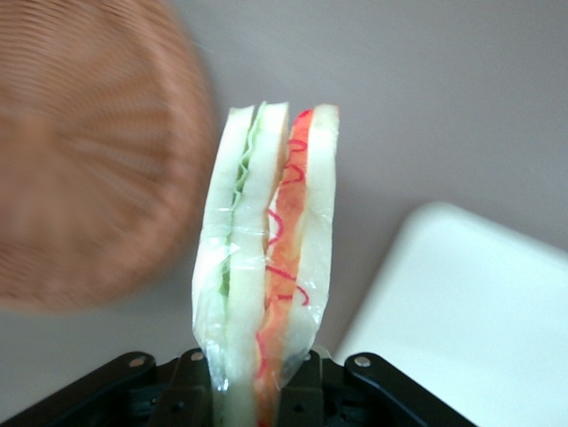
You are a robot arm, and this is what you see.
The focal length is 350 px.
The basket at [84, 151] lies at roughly 292 mm from the camera.
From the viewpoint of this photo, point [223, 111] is 291 mm away.
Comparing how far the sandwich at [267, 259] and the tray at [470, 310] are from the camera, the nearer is the sandwich.
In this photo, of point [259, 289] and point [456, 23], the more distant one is point [456, 23].
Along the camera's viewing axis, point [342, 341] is 353 mm out.
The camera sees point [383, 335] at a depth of 350 mm.
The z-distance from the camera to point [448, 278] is 333 mm.
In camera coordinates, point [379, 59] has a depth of 282 mm.
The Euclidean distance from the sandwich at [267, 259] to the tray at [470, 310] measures 312 mm.
